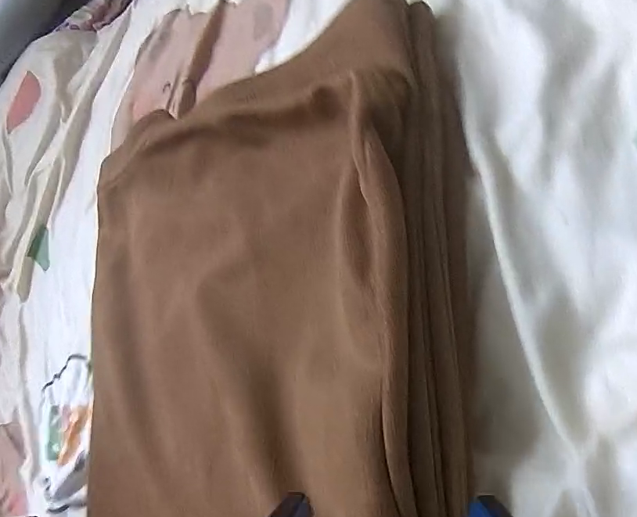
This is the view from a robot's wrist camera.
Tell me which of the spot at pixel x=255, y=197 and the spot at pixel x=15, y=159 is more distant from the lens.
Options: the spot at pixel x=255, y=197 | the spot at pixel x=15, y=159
the spot at pixel x=15, y=159
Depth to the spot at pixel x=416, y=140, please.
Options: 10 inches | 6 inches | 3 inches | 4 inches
10 inches
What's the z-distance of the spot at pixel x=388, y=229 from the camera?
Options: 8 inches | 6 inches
8 inches
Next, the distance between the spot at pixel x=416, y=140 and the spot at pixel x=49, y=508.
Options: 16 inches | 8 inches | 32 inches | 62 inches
16 inches
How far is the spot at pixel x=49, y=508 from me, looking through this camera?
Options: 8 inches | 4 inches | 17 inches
17 inches
